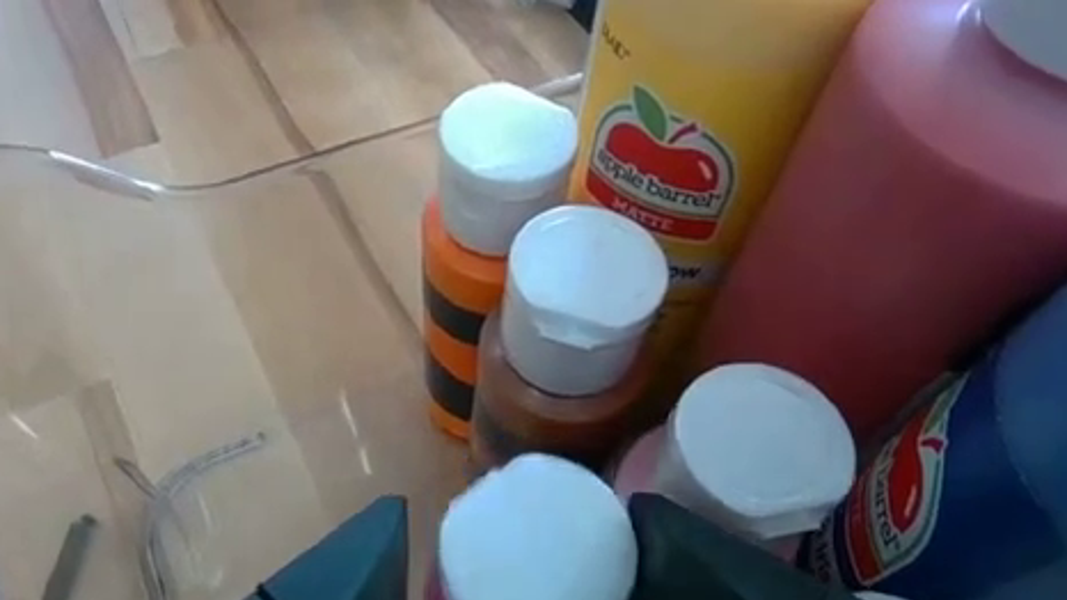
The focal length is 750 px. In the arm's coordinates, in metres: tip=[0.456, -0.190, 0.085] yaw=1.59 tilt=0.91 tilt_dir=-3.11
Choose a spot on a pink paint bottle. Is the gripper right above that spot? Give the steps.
Pink paint bottle: at (999, 140)
Where the gripper would land: (534, 533)
Gap right in the image ≈ 0.055 m
Gap up in the image ≈ 0.033 m
Image right, in the arm's axes = (cos(yaw), sin(yaw)) = (cos(1.59), sin(1.59)) = (-0.019, 1.000)
Image up, in the arm's axes = (-sin(yaw), cos(yaw)) = (-1.000, -0.019)
Move = gap right * image right + gap up * image up = 0.055 * (-0.019, 1.000) + 0.033 * (-1.000, -0.019) = (-0.034, 0.054) m
Goal = tip + move = (0.456, -0.190) + (-0.034, 0.054) = (0.422, -0.136) m
Length of the move = sqrt((-0.034)^2 + 0.054^2) = 0.064 m
Lined up (within 0.02 m)? 0.064 >= 0.02, so no
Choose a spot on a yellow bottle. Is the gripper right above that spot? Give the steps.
Yellow bottle: at (708, 67)
Where the gripper would land: (534, 533)
Gap right in the image ≈ 0.029 m
Gap up in the image ≈ 0.067 m
Image right, in the arm's axes = (cos(yaw), sin(yaw)) = (cos(1.59), sin(1.59)) = (-0.019, 1.000)
Image up, in the arm's axes = (-sin(yaw), cos(yaw)) = (-1.000, -0.019)
Move = gap right * image right + gap up * image up = 0.029 * (-0.019, 1.000) + 0.067 * (-1.000, -0.019) = (-0.068, 0.028) m
Goal = tip + move = (0.456, -0.190) + (-0.068, 0.028) = (0.388, -0.162) m
Length of the move = sqrt((-0.068)^2 + 0.028^2) = 0.074 m
Lined up (within 0.02 m)? 0.074 >= 0.02, so no
